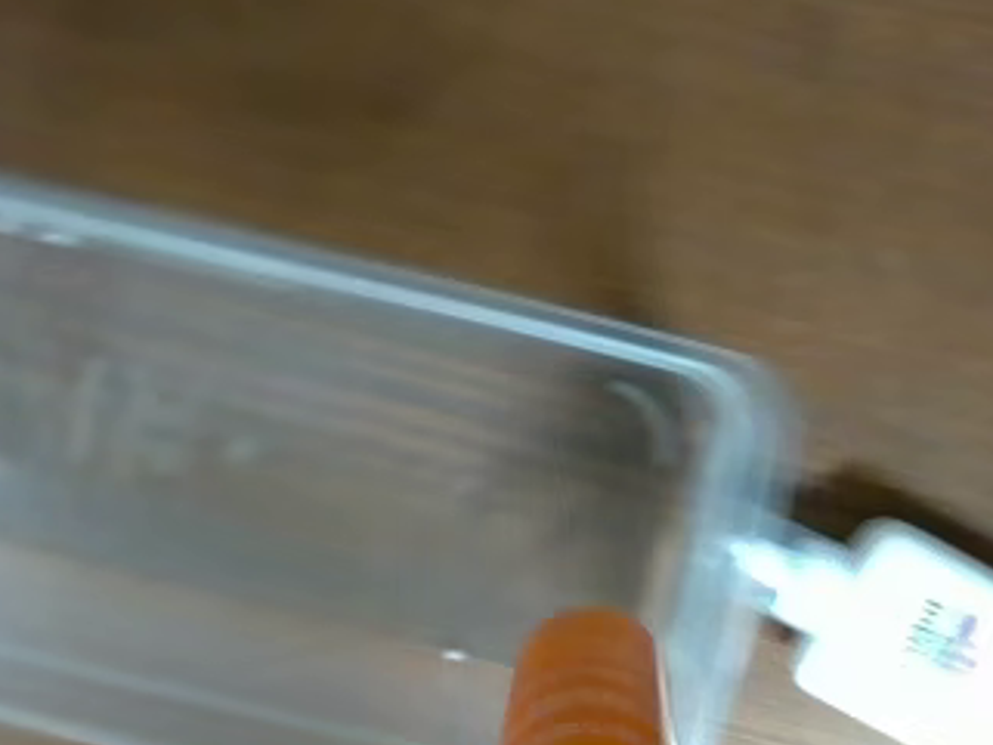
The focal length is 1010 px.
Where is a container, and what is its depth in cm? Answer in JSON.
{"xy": [143, 480], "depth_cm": 35.0}
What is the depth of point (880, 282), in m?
0.329
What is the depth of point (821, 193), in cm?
32.6
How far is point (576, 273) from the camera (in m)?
0.334
